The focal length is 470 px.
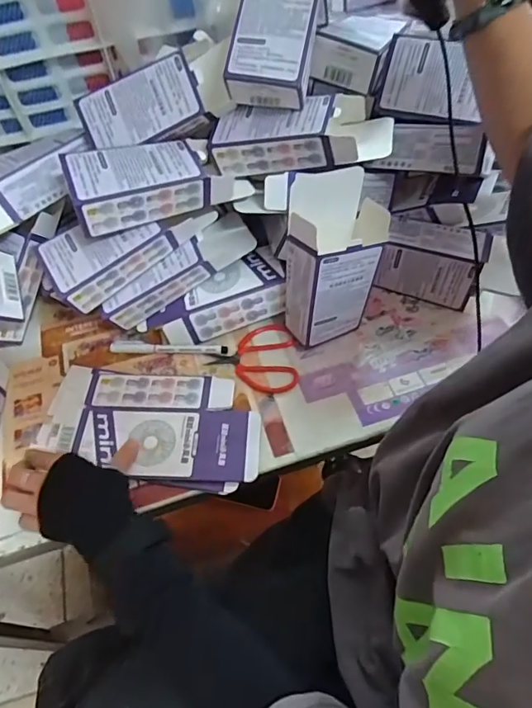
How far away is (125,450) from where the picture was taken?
19.03 inches

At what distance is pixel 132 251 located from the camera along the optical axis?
492mm

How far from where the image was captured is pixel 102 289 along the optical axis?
50.8 cm

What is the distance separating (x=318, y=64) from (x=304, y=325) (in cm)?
29.3

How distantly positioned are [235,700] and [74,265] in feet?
1.520

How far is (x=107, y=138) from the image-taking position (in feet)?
1.688

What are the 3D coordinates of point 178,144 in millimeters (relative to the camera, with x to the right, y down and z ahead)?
(-94, -225, 510)

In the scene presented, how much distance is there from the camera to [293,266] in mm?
498

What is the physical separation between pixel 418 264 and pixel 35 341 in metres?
0.477

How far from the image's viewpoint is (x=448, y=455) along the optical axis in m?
0.303

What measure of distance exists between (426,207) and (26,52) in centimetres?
49.3

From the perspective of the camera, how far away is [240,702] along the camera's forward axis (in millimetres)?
456

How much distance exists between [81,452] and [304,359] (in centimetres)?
26.4

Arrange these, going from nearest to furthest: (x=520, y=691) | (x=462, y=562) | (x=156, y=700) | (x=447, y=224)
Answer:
(x=520, y=691), (x=462, y=562), (x=156, y=700), (x=447, y=224)

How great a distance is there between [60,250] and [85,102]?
0.550 feet

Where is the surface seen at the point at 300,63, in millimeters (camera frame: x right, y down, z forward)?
(33, -282, 459)

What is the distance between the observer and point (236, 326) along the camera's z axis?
0.571 meters

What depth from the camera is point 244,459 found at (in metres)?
0.479

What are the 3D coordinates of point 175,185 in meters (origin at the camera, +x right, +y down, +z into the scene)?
(-0.090, -0.168, 0.470)

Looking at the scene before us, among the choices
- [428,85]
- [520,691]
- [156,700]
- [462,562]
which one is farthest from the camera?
[428,85]

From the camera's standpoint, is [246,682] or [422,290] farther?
[422,290]

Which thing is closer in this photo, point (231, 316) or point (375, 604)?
point (375, 604)

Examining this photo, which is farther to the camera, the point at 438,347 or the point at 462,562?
the point at 438,347
